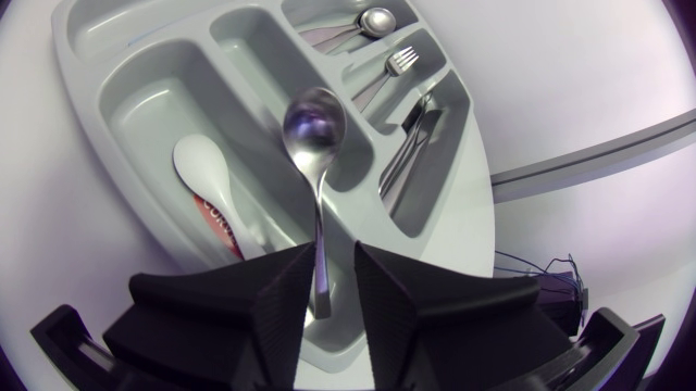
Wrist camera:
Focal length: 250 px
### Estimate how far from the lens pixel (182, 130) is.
about 115 mm

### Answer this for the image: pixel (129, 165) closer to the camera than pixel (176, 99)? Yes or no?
yes

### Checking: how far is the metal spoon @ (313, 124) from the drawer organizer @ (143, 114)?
about 96 mm

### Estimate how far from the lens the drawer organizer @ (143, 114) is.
about 100 mm

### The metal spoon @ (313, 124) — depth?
about 109 mm

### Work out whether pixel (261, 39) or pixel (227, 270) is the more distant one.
pixel (261, 39)

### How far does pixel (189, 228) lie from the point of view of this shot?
about 107 mm

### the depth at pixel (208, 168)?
about 119 mm

